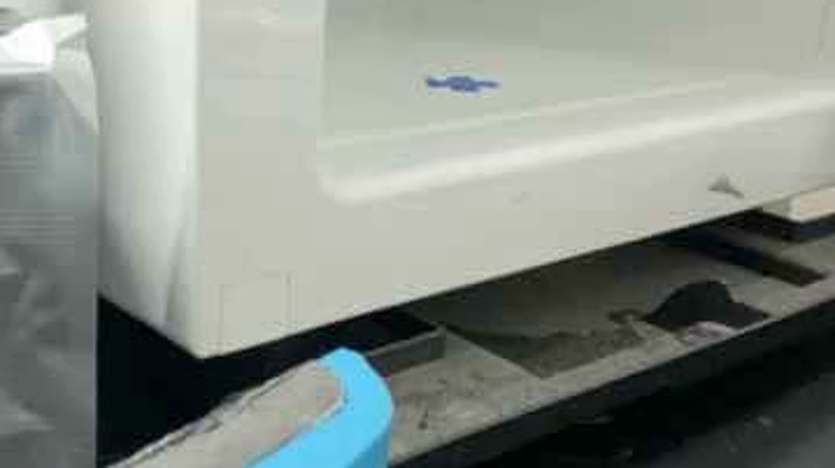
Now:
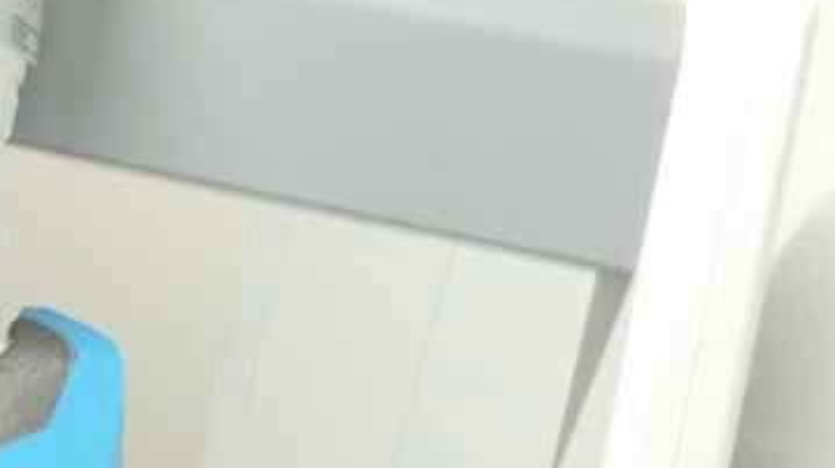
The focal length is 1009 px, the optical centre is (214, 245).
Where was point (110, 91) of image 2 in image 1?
out of view
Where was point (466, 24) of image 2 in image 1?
out of view
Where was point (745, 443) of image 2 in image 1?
out of view
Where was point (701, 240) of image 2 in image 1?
out of view
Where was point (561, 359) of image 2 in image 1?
out of view
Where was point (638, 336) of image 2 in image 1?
out of view
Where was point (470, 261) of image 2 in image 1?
out of view
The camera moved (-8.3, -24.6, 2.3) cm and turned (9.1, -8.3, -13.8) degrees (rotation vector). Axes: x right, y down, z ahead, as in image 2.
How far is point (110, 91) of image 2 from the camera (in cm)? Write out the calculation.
Match in image 1: out of view, so can't triangulate
Estimated depth ≈ 19.2 cm
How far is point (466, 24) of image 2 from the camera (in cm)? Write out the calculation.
Match in image 1: out of view, so can't triangulate
Estimated depth ≈ 18.6 cm
